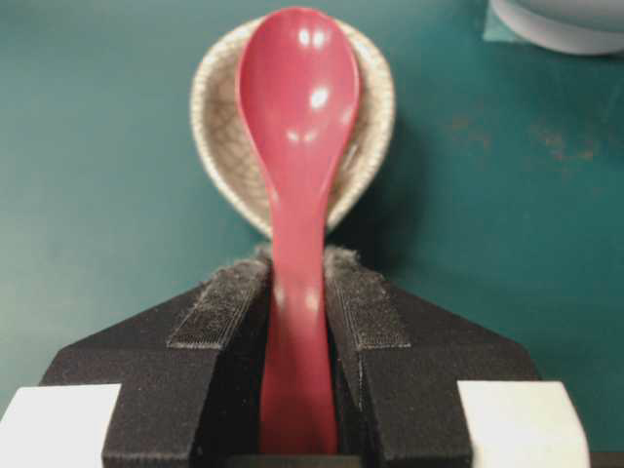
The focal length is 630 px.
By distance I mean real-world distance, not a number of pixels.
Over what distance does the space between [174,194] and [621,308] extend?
0.441ft

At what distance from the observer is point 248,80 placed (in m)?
0.194

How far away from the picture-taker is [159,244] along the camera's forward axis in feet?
0.618

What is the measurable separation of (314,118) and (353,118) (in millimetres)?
12

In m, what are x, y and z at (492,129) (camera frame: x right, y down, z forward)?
(0.061, -0.038, 0.211)

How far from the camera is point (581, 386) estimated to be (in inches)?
6.37

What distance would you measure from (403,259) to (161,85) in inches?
4.27

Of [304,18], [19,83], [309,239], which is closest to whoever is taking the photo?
[309,239]

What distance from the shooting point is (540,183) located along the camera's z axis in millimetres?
198

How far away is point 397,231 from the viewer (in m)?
0.189

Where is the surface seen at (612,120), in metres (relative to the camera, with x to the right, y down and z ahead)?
(0.102, -0.041, 0.212)

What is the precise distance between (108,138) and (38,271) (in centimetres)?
5.2

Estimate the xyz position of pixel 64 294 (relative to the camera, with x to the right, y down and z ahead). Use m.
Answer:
(-0.069, 0.015, 0.179)

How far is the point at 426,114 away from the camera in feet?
0.705

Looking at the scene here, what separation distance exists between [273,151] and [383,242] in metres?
0.042

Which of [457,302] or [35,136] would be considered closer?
[457,302]

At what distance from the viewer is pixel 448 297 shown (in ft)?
0.580

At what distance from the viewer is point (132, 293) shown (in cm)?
17.9

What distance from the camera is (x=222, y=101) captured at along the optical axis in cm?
19.4

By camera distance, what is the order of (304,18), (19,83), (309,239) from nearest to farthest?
(309,239), (304,18), (19,83)

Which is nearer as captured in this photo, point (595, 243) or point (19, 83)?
point (595, 243)

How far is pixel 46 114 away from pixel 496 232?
15.5 centimetres

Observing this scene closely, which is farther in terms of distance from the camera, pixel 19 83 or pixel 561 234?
pixel 19 83
